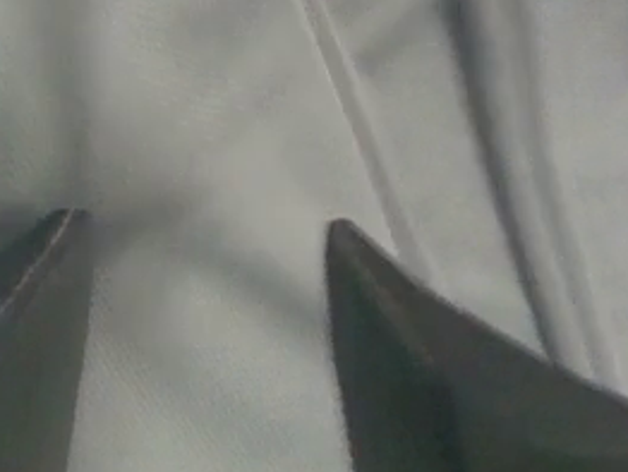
Point (178, 39) has a depth from the camera of 6.9 in.
Point (626, 389) has a depth from the camera of 12.5 in.
Point (540, 204) has a depth from the camera of 10.1 in.
Point (286, 58) has a depth from the camera of 7.6 in.
Point (293, 109) has a depth from the camera of 7.8 in.
